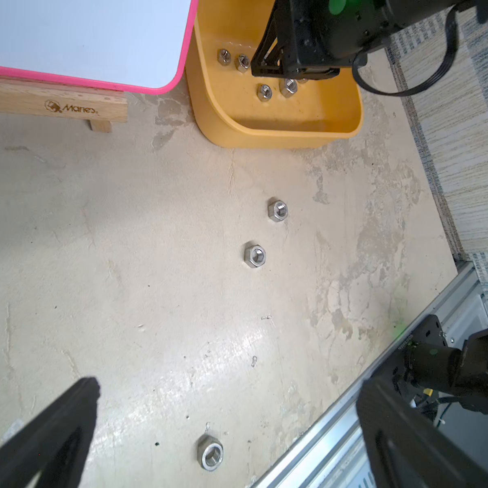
**Question:** Which half, bottom or top, does the wooden stand at pixel x=13, y=99 occupy after the frame is given a three-quarter turn anticlockwise?
**Answer:** top

**Question:** After a quarter turn to the left, which edge would the wooden stand at pixel x=13, y=99 be closer to, the bottom or top?
**Answer:** bottom

